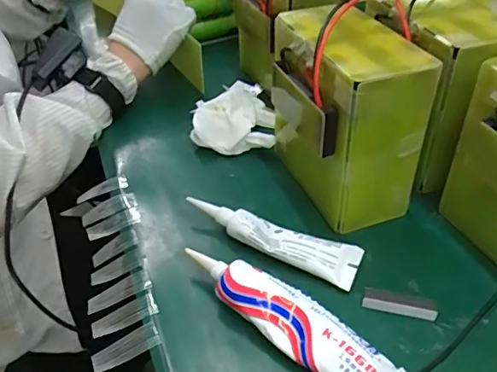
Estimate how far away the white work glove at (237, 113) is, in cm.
54.8
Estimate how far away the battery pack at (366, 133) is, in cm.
42.6
